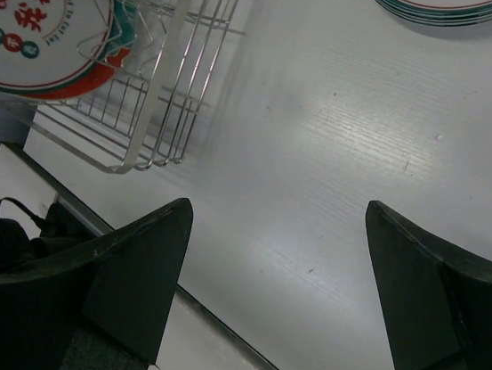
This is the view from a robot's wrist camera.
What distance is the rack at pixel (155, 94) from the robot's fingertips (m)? 0.225
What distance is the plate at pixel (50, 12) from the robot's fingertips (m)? 0.414
